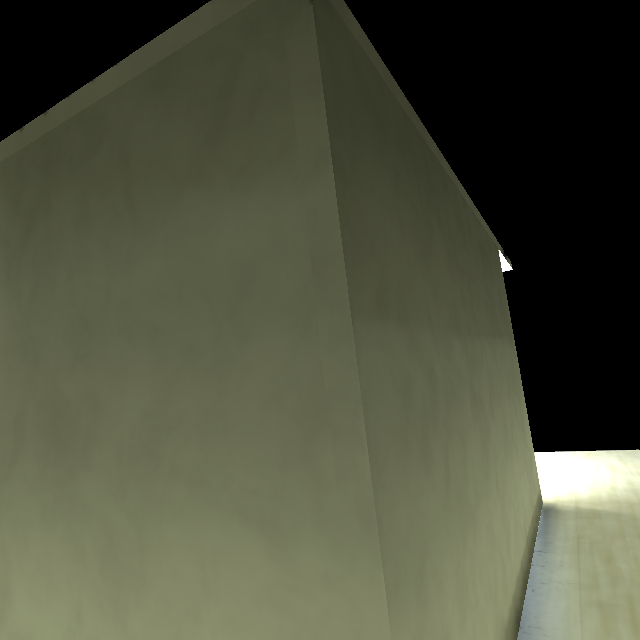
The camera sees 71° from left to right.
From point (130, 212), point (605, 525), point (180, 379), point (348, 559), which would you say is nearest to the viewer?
point (348, 559)

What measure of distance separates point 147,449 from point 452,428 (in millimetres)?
1168

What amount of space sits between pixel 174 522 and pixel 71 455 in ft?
1.84

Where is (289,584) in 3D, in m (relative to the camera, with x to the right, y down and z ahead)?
(-0.080, 0.697, 1.178)

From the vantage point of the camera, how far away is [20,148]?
78.72 inches

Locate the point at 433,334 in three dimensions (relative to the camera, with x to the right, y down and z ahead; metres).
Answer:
(0.462, 0.059, 1.820)

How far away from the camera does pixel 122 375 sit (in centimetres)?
155.9

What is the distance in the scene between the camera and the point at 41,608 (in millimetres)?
1693

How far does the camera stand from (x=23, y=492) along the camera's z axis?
180.3 centimetres

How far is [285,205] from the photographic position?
4.163 ft

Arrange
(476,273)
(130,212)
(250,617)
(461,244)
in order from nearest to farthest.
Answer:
1. (250,617)
2. (130,212)
3. (461,244)
4. (476,273)

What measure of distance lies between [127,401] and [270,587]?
0.76m

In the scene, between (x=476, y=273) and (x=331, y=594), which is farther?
(x=476, y=273)

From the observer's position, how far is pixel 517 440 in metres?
3.48

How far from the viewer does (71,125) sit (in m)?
1.82

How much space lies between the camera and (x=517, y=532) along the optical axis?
9.106 ft

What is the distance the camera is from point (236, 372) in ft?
4.31

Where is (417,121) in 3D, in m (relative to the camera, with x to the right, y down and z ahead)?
(0.488, -0.994, 2.239)

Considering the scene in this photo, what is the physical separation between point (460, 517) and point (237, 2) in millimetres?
1956

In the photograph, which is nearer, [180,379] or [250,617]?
[250,617]

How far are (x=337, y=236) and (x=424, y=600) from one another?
1039mm

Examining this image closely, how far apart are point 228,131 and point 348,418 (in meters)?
0.95
